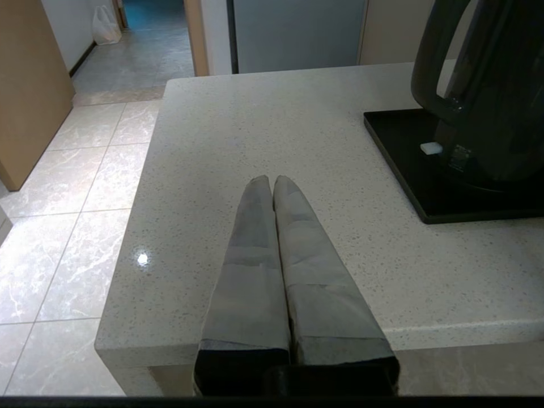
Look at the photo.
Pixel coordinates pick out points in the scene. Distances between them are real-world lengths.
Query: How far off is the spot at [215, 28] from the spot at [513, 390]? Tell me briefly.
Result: Best guess: 1.91 m.
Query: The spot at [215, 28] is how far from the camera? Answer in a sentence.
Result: I'd say 1.89 m.
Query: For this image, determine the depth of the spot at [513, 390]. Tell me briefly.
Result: Depth: 1.13 m.
